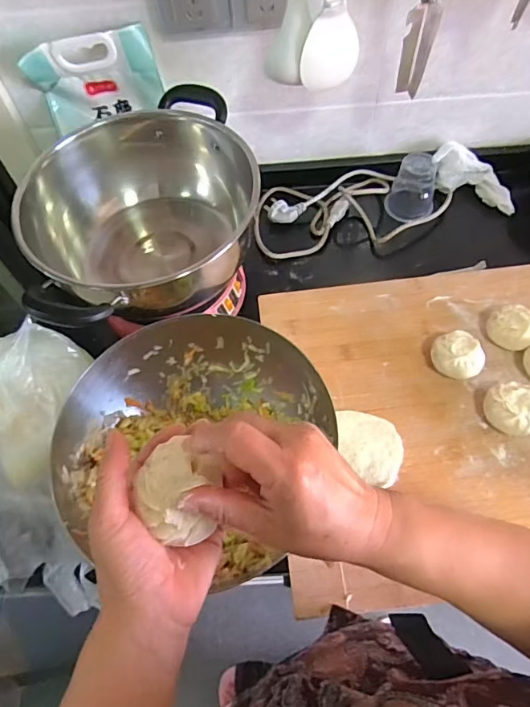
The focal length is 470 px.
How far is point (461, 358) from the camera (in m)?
0.551
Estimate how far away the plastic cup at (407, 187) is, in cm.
71.2
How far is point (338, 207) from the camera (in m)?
0.711
